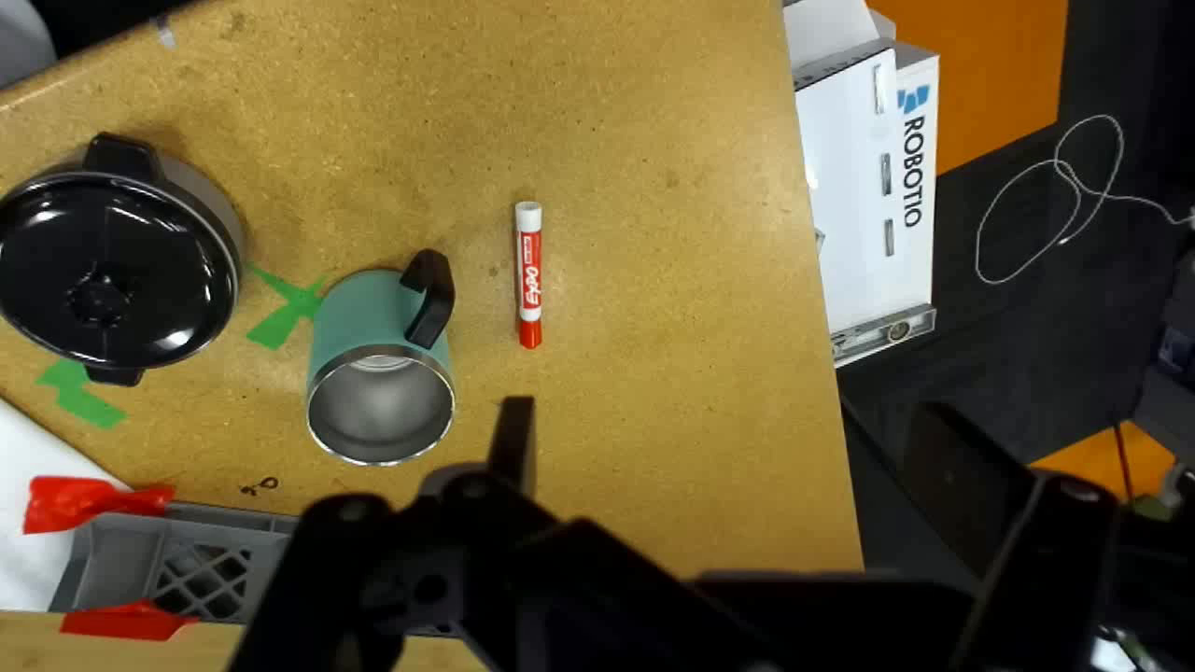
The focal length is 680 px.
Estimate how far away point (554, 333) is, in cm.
56.8
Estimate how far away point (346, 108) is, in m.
0.431
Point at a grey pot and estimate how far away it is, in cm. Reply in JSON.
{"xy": [221, 208], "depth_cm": 42.4}
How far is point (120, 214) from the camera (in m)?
0.361
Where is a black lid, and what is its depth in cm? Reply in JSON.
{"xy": [120, 251], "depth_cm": 37.0}
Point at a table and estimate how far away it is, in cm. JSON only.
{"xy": [673, 234], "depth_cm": 54.2}
